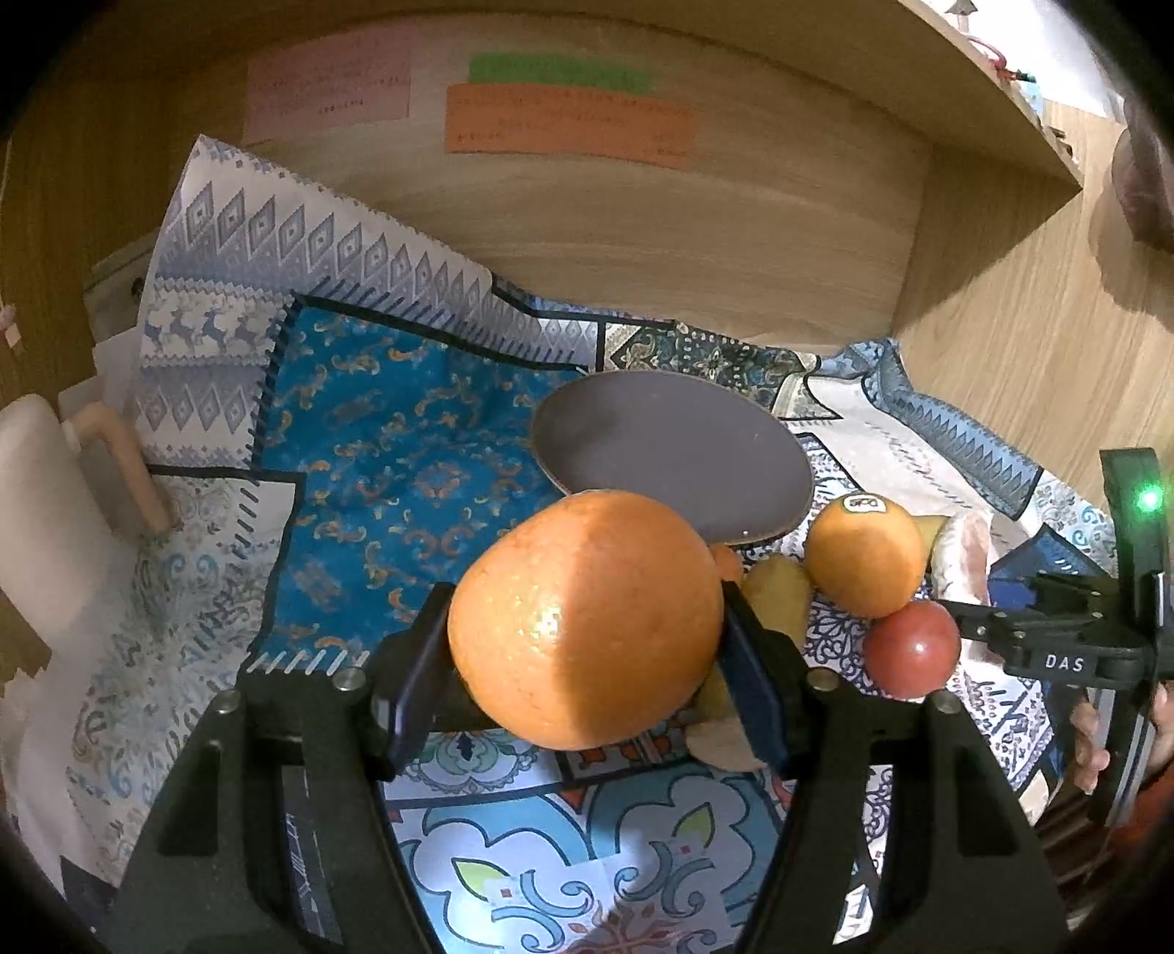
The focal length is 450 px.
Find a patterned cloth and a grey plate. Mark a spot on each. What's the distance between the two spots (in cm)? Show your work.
Patterned cloth: pixel (352, 425), depth ≈ 25.8 cm
Grey plate: pixel (674, 439), depth ≈ 32.1 cm
Offset across the image ≈ 21.2 cm
Depth offset = 32.1 − 25.8 = 6.3 cm
Distance = √(offset across the image² + depth offset²) = √(21.2² + 6.3²) = 22.1 cm
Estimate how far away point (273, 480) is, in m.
0.232
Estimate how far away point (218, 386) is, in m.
0.179
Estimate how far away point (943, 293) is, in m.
0.360
